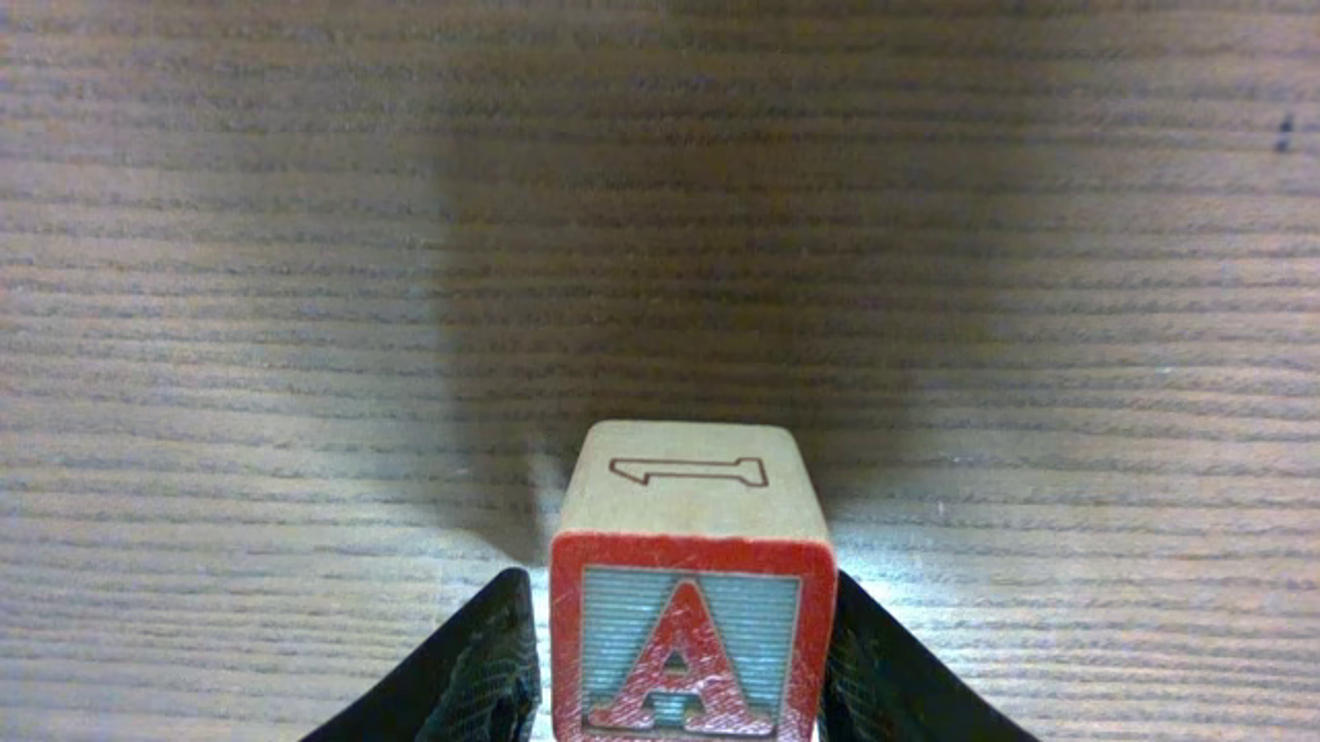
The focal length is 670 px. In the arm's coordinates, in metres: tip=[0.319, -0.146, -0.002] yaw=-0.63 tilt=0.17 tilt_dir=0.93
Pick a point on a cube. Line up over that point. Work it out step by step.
Cube: pixel (691, 627)
Spot straight below the gripper: (658, 608)
Error right in the image: about 0.004 m
Error up in the image: about 0.014 m (measured in the arm's xy plane; from this camera angle, the point appears below the landing spot)
Image right, in the arm's axes = (cos(yaw), sin(yaw)) = (cos(-0.63), sin(-0.63)) = (0.808, -0.589)
Image up, in the arm's axes = (-sin(yaw), cos(yaw)) = (0.589, 0.808)
Move = error right * image right + error up * image up = 0.004 * (0.808, -0.589) + 0.014 * (0.589, 0.808) = (0.011, 0.009) m
New position = tip + move = (0.319, -0.146) + (0.011, 0.009) = (0.330, -0.137) m
Distance to move = sqrt(0.011^2 + 0.009^2) = 0.014 m
Lined up already (within 0.02 m)? 0.014 < 0.02, so yes
